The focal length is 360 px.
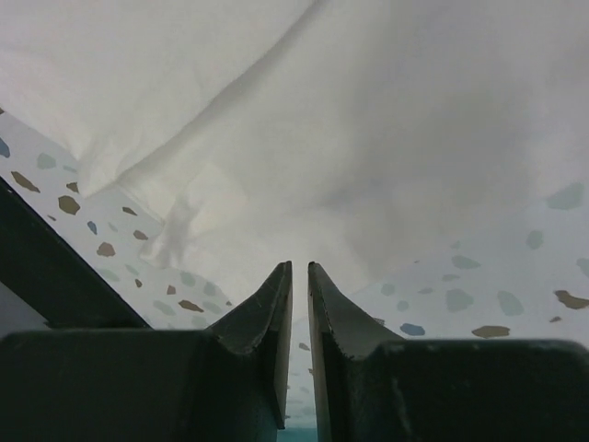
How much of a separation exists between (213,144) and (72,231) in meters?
0.151

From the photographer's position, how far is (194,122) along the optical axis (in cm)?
17.5

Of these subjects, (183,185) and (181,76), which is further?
(183,185)

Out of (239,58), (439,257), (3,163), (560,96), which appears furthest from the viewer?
(3,163)

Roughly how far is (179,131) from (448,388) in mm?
179

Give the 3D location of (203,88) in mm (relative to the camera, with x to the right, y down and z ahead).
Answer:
(-44, -62, 163)

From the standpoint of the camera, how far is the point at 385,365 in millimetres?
36

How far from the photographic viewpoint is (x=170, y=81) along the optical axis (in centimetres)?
16.4

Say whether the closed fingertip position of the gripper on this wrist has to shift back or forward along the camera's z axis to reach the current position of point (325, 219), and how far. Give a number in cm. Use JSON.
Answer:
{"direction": "forward", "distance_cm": 4.5}

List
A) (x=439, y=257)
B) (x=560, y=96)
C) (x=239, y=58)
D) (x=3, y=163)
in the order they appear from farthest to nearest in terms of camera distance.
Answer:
(x=3, y=163) > (x=439, y=257) > (x=239, y=58) > (x=560, y=96)

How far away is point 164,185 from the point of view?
0.207 m

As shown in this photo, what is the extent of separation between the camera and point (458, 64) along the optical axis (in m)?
0.132

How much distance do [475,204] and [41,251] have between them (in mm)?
306

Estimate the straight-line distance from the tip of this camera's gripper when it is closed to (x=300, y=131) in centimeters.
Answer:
6.3

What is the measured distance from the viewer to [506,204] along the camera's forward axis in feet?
0.532

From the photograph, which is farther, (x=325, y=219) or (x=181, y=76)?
(x=325, y=219)

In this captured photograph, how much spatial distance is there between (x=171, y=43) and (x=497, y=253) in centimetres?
18.1

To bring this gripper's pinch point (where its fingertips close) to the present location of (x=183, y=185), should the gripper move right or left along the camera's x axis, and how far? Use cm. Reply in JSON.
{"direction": "left", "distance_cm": 6.5}

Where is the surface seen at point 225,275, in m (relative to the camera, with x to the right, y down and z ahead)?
(-0.051, 0.033, 0.246)

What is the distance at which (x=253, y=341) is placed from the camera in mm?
73

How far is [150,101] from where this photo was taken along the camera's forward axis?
174 millimetres

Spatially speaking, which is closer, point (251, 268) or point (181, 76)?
point (181, 76)

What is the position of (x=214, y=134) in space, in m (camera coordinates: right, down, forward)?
(-0.043, -0.045, 0.177)

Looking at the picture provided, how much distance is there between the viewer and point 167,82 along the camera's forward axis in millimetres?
165

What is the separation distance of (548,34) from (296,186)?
0.379 ft

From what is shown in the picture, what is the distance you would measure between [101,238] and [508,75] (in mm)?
257

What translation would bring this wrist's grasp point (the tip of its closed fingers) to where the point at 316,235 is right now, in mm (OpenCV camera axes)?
(9, -13, 53)
